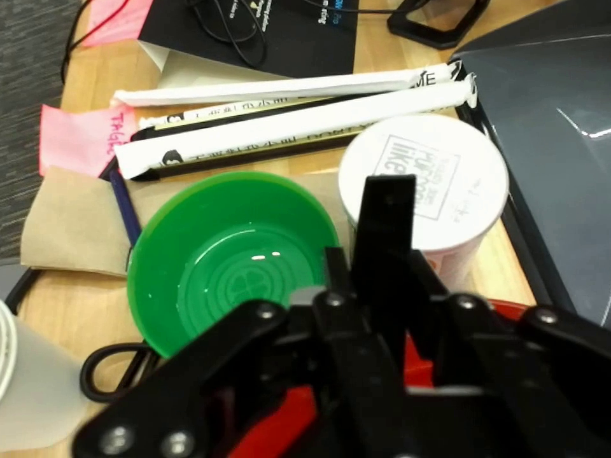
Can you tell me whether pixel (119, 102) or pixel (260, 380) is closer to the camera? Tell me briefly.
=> Going with pixel (260, 380).
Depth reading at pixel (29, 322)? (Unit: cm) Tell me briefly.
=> Around 31.5 cm.
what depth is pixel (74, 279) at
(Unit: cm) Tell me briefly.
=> 32.6 cm or so.
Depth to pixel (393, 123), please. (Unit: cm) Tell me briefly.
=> Approximately 24.1 cm.
